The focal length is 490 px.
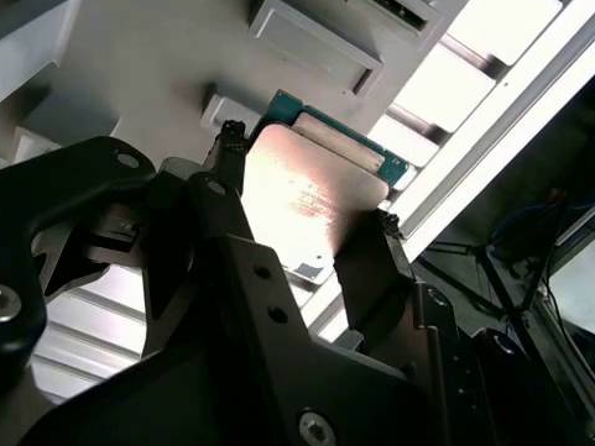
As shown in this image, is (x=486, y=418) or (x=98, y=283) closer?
(x=486, y=418)

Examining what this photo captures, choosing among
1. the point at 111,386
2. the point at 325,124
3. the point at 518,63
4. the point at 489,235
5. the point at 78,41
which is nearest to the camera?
the point at 111,386

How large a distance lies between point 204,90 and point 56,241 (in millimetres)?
152

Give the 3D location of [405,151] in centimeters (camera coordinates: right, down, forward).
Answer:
(5.5, -3.7, 25.7)

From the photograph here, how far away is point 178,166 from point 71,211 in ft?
0.124

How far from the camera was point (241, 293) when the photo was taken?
0.079 metres

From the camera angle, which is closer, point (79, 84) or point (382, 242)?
point (382, 242)

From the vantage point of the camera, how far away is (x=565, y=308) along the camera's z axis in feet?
4.376

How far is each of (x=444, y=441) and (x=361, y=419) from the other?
12mm

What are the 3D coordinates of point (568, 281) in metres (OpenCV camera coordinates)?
(0.682, 0.147, 1.274)

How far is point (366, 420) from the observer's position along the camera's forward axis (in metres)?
0.076

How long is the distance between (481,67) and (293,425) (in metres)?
0.217

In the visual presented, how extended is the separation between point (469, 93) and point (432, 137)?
1.10 inches

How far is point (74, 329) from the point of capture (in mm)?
325

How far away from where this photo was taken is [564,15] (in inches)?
8.67

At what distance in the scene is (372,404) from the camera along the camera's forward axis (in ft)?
0.261

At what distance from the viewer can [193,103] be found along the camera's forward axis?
0.229 m

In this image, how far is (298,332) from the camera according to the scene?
0.254 feet

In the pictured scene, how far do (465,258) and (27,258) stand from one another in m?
1.300

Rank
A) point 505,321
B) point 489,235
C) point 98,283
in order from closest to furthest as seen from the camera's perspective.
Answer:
point 98,283 < point 505,321 < point 489,235

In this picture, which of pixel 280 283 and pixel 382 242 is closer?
pixel 280 283

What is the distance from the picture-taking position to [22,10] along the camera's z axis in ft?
0.553

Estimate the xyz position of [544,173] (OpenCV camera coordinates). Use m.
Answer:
(0.610, -0.122, 1.246)
